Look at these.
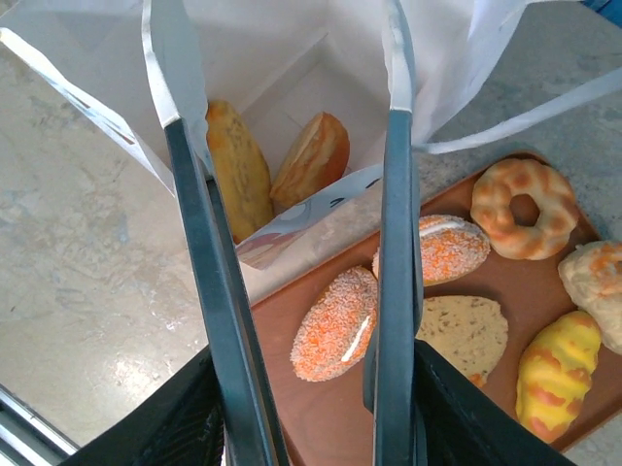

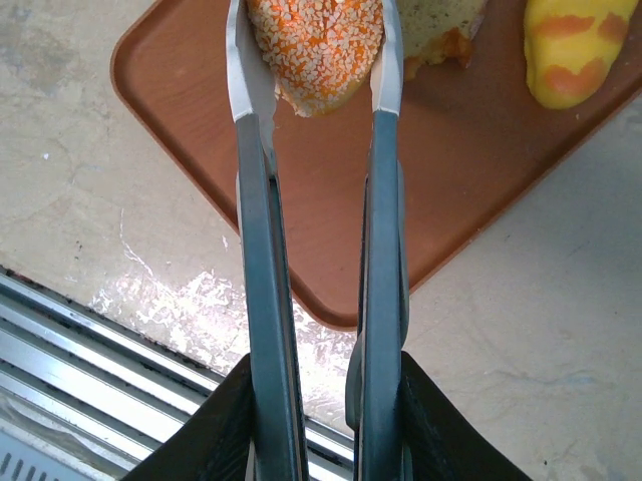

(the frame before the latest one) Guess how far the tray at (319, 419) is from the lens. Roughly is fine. approximately 0.36 metres
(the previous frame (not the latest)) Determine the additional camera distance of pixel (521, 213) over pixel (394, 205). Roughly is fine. approximately 0.30 metres
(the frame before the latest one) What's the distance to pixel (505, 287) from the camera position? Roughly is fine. approximately 0.38 metres
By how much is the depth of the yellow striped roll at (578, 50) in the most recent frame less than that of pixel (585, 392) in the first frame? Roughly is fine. 0.12 metres
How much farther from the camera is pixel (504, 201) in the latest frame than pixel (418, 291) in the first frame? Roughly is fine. 0.18 metres
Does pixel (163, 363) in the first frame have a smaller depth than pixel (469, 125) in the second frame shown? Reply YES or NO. NO
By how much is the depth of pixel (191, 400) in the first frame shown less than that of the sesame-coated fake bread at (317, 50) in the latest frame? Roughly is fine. 0.07 metres
